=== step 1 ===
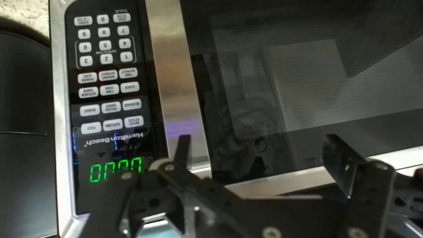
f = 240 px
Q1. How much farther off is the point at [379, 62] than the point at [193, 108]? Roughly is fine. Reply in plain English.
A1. 8 centimeters more distance.

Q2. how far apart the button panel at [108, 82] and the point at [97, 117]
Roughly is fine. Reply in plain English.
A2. My estimate is 4 centimeters.

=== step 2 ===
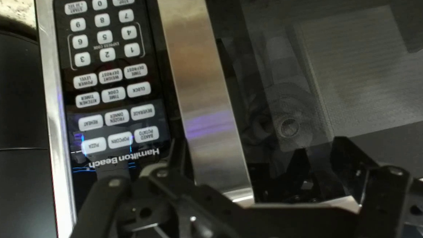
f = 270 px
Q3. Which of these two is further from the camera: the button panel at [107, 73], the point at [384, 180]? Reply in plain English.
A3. I'd go with the button panel at [107, 73].

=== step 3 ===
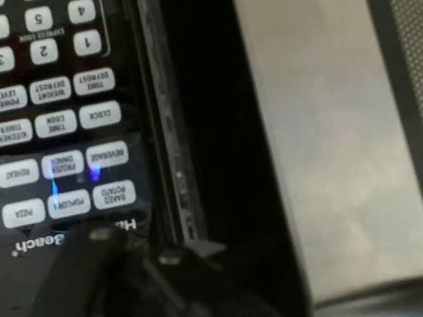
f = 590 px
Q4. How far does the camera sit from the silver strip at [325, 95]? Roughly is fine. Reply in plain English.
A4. Approximately 14 centimeters.

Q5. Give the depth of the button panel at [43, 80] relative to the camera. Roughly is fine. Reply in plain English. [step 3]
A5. Roughly 25 centimeters.

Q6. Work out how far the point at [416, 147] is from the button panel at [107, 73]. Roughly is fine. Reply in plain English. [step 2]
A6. Best guess: 23 centimeters.

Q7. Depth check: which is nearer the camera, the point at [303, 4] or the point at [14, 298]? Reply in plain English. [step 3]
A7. Should be the point at [303, 4].

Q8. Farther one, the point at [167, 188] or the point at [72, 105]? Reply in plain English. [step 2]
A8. My answer is the point at [72, 105].

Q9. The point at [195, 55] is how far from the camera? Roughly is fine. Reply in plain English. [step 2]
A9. 16 centimeters from the camera.

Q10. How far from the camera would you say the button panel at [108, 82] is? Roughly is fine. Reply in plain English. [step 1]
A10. The camera is 23 centimeters from the button panel at [108, 82].

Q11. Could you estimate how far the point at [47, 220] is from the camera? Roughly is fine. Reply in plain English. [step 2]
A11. Roughly 29 centimeters from the viewpoint.

